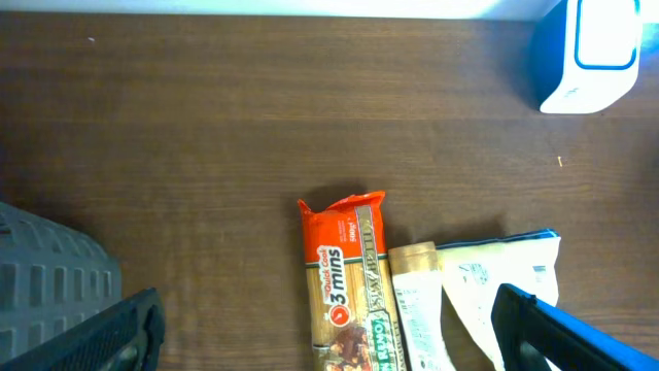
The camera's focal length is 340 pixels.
Suppose you drive the end effector forward by 20 centimeters. Would you still come up short of the gray slotted basket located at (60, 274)? Reply YES or NO. NO
Is the orange pasta packet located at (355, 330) less than 17 centimeters from the gripper's fingertips? Reply YES or NO. NO
Which way to the gray slotted basket from the tool tip, left or right? left
